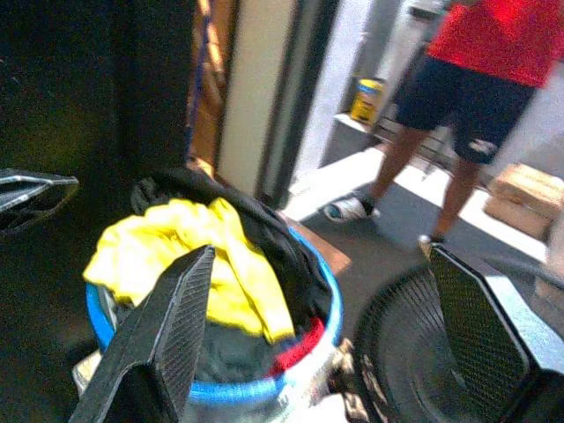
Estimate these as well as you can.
Q: How much distance separates the camera from the spot at (492, 135)?
A: About 111.8 centimeters.
Q: Guess how far the spot at (261, 175) is from the lens.
A: Close to 129.9 centimeters.
Q: When you look at this photo, can you tell me which of the two, the spot at (166, 401) or the spot at (338, 310), is positioned farther away from the camera that took it?
A: The spot at (338, 310) is deeper.
Q: Tell me which of the spot at (492, 20) and the spot at (522, 334) sits nearer to the lens.
A: That would be the spot at (522, 334).
